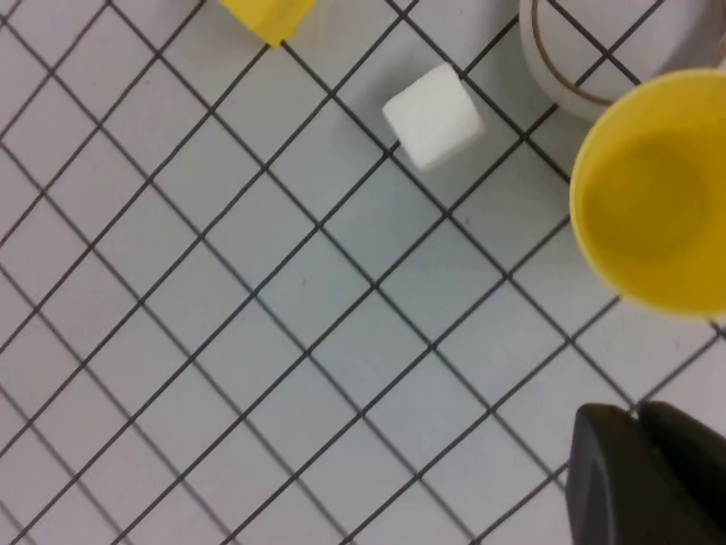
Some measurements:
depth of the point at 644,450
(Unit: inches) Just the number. 3.7
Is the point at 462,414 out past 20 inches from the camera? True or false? False.
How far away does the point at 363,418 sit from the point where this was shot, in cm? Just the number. 33.7
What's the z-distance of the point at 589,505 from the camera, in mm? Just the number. 102
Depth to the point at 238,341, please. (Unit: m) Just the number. 0.351
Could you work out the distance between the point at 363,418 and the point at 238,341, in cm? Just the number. 7.5
